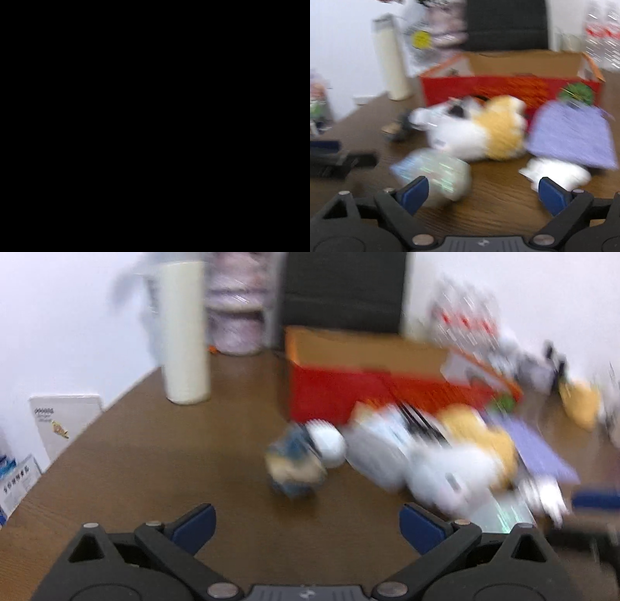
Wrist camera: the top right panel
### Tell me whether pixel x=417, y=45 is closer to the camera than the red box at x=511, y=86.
no

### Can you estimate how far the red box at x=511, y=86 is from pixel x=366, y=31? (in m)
It's about 0.97m.

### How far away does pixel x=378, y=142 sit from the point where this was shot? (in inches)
Pixel x=378, y=142 sits about 14in away.

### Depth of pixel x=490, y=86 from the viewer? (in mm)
It's 335mm away.

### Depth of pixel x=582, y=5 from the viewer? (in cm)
It's roughly 48cm from the lens.

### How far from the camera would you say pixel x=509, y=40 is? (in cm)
55cm, roughly.

